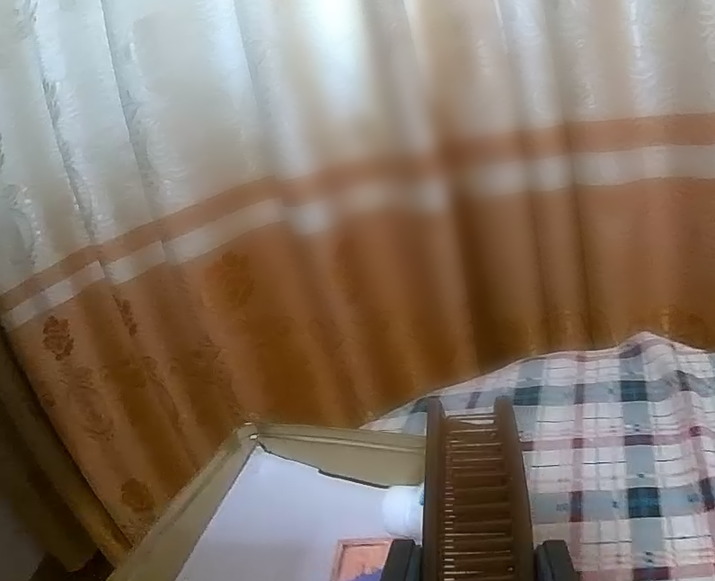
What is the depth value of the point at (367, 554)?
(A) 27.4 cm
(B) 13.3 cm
(A)
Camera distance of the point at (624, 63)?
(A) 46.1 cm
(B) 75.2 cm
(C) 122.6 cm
(A)
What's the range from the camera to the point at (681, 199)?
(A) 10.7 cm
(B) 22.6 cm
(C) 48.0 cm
(C)
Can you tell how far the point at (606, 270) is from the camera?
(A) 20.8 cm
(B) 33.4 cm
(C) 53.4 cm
(C)
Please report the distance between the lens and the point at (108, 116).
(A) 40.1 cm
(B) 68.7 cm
(B)
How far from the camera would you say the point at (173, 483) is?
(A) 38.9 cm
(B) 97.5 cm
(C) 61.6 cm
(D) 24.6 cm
(B)
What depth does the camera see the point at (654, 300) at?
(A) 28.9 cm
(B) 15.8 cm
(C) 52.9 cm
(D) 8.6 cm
(C)
